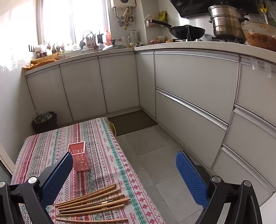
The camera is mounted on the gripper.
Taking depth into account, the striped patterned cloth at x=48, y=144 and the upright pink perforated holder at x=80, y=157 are 34 cm apart.
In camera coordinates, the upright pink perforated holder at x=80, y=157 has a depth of 41 cm.
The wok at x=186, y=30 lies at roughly 71 cm from the camera.
